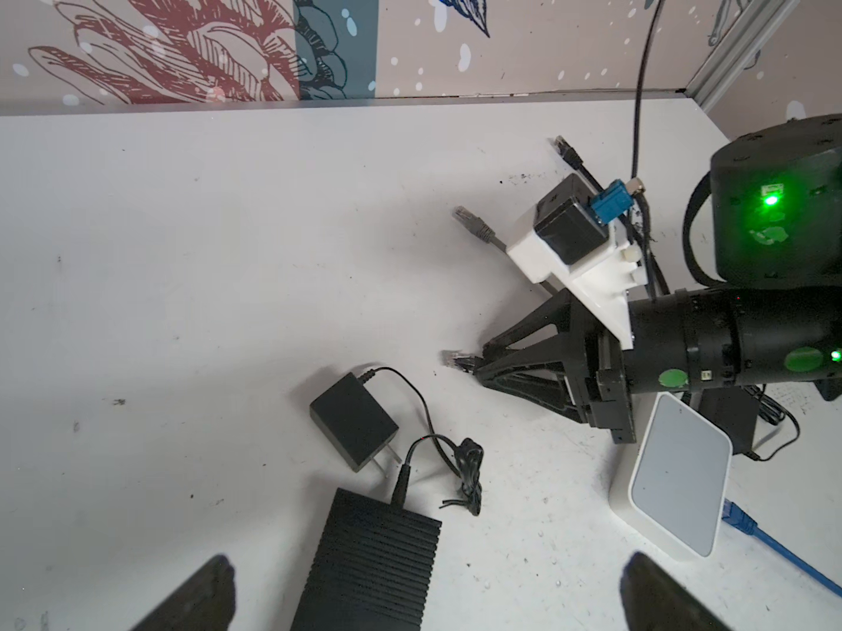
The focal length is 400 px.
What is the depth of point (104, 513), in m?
0.22
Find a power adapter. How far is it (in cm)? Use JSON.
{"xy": [352, 422], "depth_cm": 25.1}
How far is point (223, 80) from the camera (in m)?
0.40
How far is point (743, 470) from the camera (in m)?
0.33
